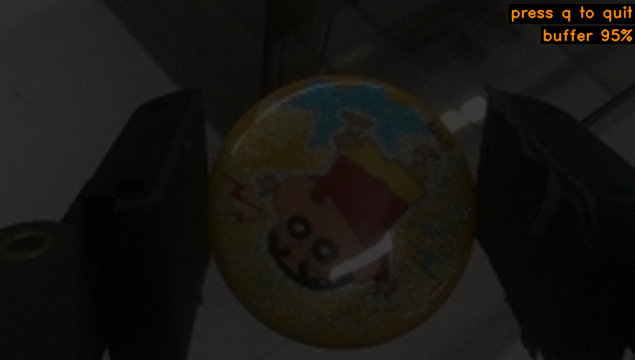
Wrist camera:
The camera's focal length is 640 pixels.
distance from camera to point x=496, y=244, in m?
about 0.101 m
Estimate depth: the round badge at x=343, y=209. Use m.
about 0.092 m
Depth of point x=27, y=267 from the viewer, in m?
about 0.071 m
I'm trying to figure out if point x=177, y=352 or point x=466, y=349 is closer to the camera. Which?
point x=177, y=352
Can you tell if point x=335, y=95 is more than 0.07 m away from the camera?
yes
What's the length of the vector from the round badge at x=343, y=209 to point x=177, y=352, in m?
about 0.031 m
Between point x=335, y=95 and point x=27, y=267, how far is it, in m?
about 0.048 m
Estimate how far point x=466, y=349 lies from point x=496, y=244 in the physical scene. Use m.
about 0.126 m
